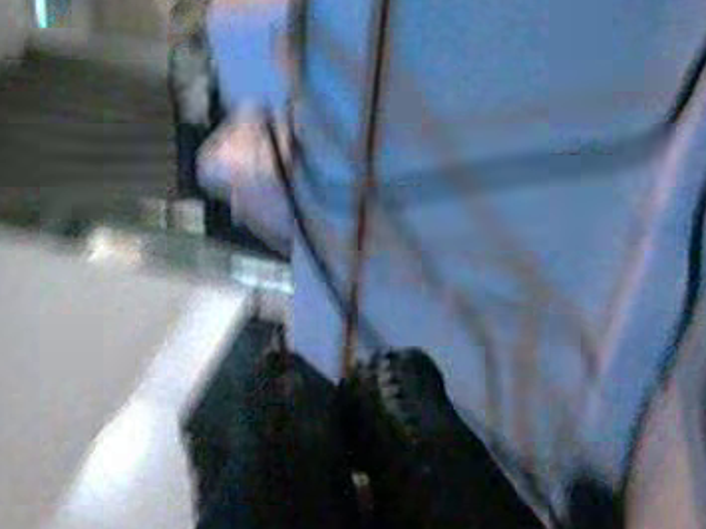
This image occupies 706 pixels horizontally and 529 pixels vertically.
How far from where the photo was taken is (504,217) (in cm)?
48.4

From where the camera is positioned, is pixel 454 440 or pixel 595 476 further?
pixel 595 476

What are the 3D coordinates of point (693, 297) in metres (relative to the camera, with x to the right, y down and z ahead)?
(0.184, 0.017, 0.448)

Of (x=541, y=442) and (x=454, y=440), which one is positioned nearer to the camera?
(x=454, y=440)

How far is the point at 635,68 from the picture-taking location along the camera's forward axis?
1.327ft

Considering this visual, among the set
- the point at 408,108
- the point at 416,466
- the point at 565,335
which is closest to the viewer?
the point at 416,466

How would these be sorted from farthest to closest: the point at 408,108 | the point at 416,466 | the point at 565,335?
1. the point at 565,335
2. the point at 408,108
3. the point at 416,466

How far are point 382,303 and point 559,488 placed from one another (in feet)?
0.589

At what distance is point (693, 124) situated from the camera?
0.412m

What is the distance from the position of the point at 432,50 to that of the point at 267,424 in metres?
0.372

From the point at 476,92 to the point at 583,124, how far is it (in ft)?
0.195

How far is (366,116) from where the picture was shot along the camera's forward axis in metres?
0.444

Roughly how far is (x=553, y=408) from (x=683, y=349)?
5.04 inches

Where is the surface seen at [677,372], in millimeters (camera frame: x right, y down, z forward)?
(177, 59, 457)

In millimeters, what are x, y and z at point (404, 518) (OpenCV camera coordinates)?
(4, 23, 74)

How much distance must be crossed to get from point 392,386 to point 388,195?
0.401 metres

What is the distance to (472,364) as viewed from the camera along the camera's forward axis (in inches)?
21.86

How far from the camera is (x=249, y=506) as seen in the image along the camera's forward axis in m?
0.070

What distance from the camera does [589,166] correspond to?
450 millimetres

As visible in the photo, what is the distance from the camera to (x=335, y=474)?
7.6 cm

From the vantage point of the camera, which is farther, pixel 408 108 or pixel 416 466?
pixel 408 108

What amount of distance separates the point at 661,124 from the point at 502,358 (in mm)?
193

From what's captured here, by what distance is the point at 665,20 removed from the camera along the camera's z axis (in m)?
0.384
